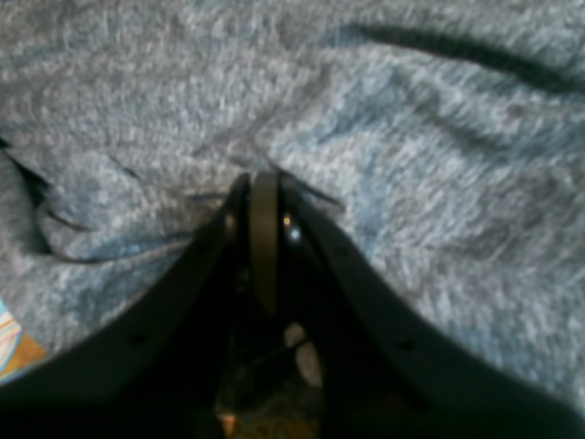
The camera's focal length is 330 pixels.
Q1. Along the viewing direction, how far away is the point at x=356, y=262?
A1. Approx. 7.7 centimetres

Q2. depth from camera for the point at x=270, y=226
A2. Approx. 9.5 centimetres

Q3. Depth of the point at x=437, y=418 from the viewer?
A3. Approx. 4.4 centimetres

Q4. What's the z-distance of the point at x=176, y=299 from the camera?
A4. Approx. 6.6 centimetres

